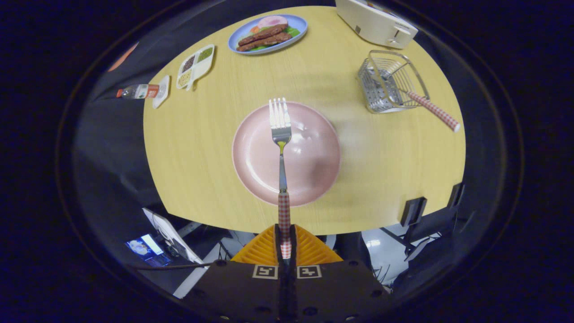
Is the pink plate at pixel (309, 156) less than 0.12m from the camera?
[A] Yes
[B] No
[B] No
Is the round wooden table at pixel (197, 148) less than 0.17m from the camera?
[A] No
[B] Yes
[A] No
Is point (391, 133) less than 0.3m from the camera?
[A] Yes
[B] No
[A] Yes
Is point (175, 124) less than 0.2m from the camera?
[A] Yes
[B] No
[B] No
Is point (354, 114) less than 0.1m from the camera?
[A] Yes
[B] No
[B] No
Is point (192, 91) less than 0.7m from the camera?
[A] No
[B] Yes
[B] Yes
